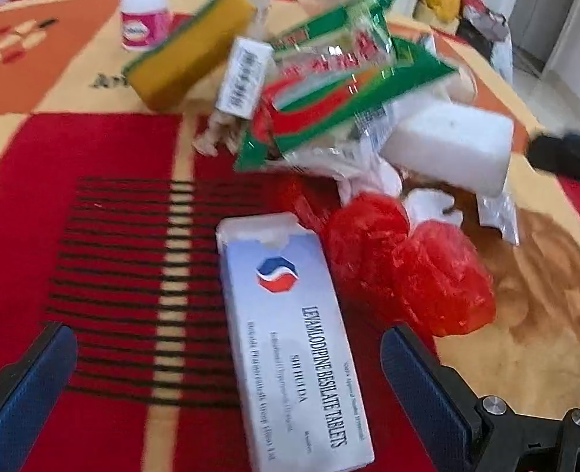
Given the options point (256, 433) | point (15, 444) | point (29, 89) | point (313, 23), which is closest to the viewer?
point (15, 444)

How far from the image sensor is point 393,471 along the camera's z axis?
0.14 m

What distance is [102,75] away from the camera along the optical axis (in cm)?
26.9

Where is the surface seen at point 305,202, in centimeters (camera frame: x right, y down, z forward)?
(0.8, -1.8, 19.8)

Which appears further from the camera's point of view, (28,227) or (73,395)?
(28,227)

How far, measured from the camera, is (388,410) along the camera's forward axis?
0.15 m

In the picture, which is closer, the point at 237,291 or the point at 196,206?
the point at 237,291

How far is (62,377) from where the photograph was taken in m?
0.09

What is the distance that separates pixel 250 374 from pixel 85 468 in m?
0.08

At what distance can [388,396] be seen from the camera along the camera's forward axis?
0.16 meters

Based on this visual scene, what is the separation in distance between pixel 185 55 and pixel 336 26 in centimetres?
10.1

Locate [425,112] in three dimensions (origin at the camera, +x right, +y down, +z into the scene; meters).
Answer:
(0.085, -0.073, 0.201)

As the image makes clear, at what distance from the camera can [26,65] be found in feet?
0.87

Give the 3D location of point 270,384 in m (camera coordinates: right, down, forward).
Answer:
(-0.006, 0.057, 0.132)

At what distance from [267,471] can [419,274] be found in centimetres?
9.6

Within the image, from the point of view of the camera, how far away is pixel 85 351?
13.8 centimetres

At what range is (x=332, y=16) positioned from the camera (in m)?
0.21

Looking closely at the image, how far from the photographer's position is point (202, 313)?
0.538 ft

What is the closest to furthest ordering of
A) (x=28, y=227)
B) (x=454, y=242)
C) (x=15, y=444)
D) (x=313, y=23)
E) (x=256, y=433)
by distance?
(x=15, y=444), (x=256, y=433), (x=454, y=242), (x=28, y=227), (x=313, y=23)

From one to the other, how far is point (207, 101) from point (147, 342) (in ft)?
0.64

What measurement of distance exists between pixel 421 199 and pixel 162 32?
291 millimetres

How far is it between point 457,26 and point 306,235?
2.00 meters

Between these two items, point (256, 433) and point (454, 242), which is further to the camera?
point (454, 242)
